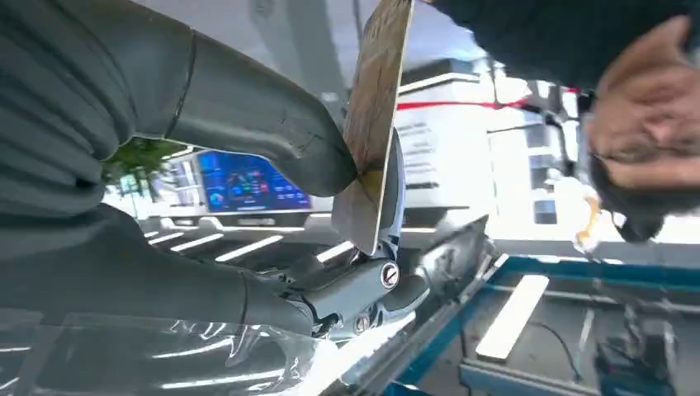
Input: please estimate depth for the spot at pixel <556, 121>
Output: 1.82 meters
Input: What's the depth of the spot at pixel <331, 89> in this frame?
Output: 1.29 meters
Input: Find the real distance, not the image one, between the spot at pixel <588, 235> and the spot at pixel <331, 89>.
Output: 1.41 meters
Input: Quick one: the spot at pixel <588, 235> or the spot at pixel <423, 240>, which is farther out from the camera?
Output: The spot at pixel <423, 240>
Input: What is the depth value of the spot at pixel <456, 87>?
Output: 5.20 meters
